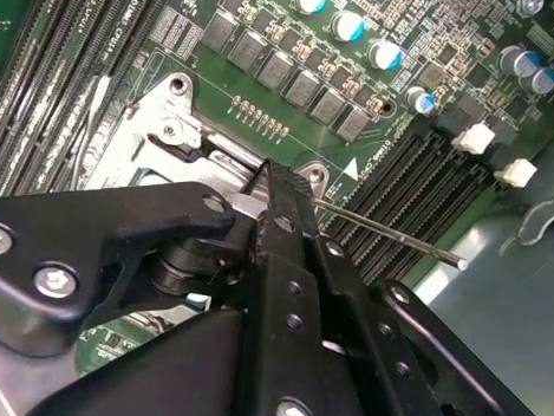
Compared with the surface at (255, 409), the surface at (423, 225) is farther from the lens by 4.7 inches.
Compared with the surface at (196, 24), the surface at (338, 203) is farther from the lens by 1.2 inches.
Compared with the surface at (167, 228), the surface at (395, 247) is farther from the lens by 3.4 inches.
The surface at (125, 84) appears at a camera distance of 5.9 inches.
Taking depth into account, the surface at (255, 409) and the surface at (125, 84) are 4.7 inches apart.
